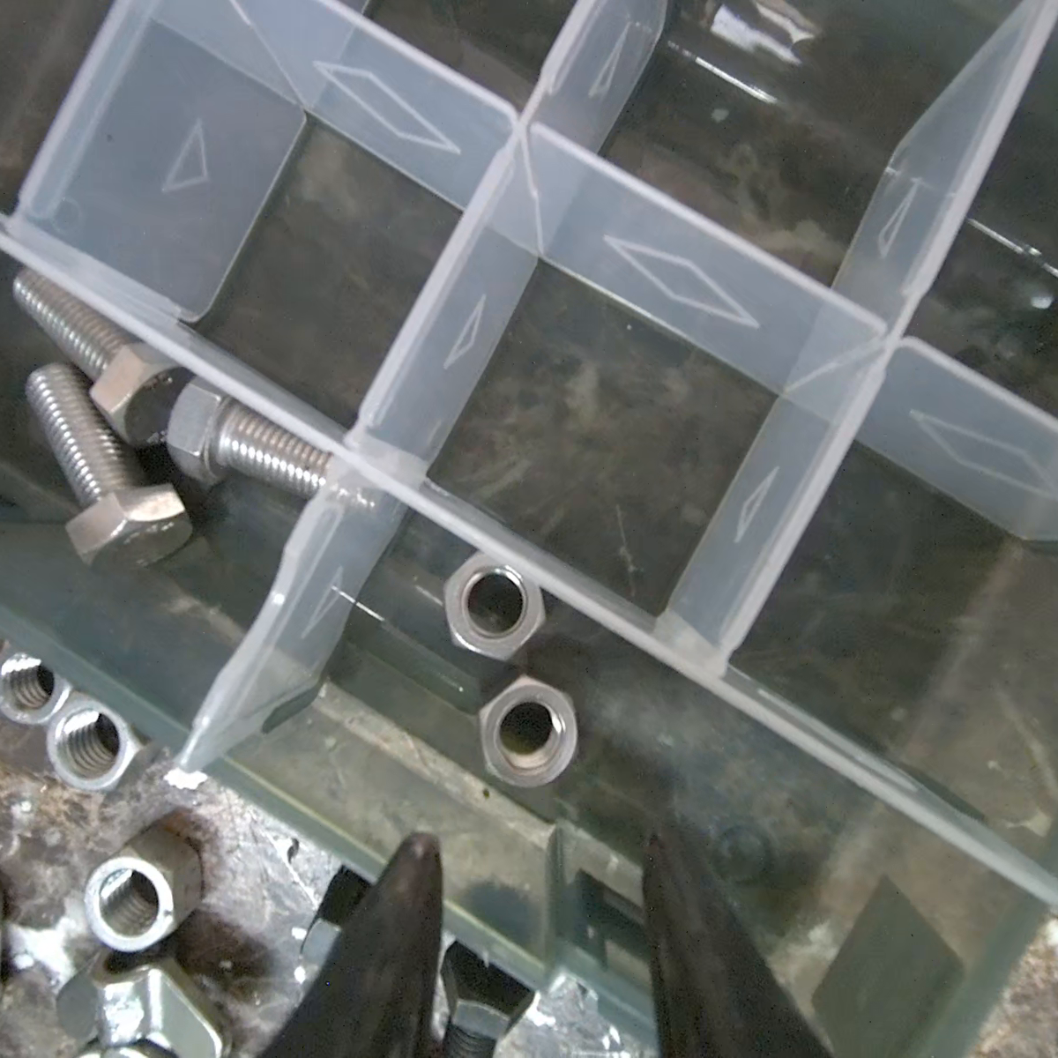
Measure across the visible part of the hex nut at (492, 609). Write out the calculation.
True size ≈ 2.4 cm
Edge pixels: (445, 585), (536, 631)
Size in the image = √((536 - 445)² + (631 - 585)²) = 102 px
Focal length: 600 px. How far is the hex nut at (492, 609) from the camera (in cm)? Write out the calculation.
Distance from the camera = focal length · true size / size in the image = 600 · 2.4 / 102 = 14.1 cm
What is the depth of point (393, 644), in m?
0.16
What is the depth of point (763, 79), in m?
0.15
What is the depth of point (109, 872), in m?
0.15
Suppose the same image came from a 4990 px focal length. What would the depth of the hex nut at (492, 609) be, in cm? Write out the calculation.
Distance from the camera = focal length · true size / size in the image = 4990 · 2.4 / 102 = 117.4 cm
